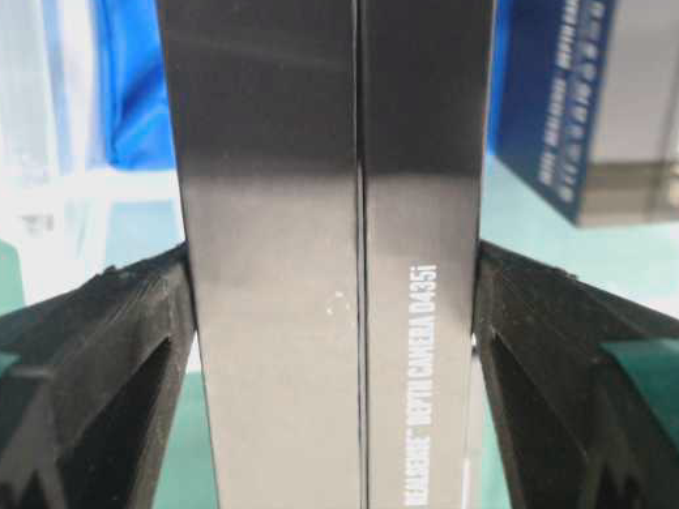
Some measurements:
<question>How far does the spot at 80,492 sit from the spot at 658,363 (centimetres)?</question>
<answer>7.9 centimetres.</answer>
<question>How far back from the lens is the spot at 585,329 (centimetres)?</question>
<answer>11.3 centimetres.</answer>
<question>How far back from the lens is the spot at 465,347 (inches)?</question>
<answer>6.2 inches.</answer>
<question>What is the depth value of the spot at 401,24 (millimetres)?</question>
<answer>132 millimetres.</answer>
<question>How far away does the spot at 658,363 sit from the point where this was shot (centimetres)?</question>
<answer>10.0 centimetres.</answer>
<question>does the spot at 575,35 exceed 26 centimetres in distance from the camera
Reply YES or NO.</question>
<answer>YES.</answer>
